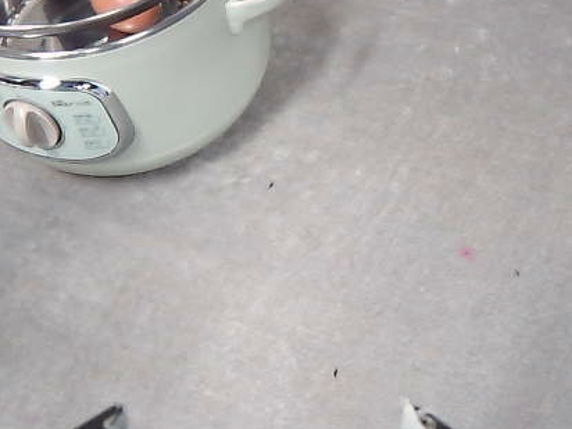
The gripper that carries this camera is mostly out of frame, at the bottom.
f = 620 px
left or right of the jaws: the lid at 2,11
My answer: left.

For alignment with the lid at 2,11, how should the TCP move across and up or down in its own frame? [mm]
The gripper should go 198 mm to the left and 103 mm up.

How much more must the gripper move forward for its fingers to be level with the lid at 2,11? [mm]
388 mm or so.

